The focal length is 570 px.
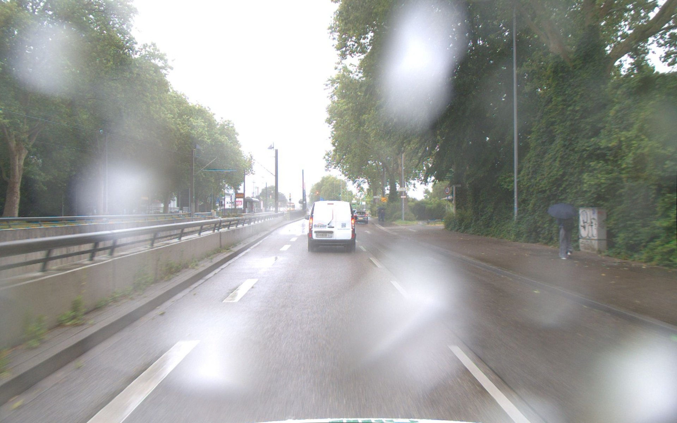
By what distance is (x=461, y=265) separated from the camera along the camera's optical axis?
16673mm

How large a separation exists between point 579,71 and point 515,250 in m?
6.75

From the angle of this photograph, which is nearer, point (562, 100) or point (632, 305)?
point (632, 305)

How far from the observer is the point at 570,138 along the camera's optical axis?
20.7m

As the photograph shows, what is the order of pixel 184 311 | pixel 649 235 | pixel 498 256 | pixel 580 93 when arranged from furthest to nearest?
1. pixel 580 93
2. pixel 498 256
3. pixel 649 235
4. pixel 184 311

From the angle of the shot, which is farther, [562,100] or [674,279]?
[562,100]

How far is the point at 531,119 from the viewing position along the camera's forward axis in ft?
87.3

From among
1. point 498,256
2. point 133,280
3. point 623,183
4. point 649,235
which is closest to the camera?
point 133,280

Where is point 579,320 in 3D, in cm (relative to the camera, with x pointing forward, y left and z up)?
(825, -341, -155)

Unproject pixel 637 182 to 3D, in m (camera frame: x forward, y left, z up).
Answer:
(14.76, -7.61, 0.65)

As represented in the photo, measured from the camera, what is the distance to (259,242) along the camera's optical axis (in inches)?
1022

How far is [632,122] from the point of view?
16569mm

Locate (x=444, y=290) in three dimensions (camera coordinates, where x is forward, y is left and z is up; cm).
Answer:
(1112, -196, -154)

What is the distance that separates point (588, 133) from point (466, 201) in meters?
20.1

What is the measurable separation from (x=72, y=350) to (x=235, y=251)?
42.4 feet

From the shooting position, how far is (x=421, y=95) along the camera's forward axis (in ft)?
92.6

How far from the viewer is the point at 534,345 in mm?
6625

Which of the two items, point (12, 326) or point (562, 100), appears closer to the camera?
point (12, 326)

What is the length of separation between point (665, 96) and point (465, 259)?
735 centimetres

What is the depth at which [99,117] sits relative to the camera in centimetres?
5338

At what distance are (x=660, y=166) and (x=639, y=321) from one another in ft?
25.6

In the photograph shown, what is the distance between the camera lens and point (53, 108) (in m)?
44.2

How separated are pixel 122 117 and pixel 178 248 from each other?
4311 cm
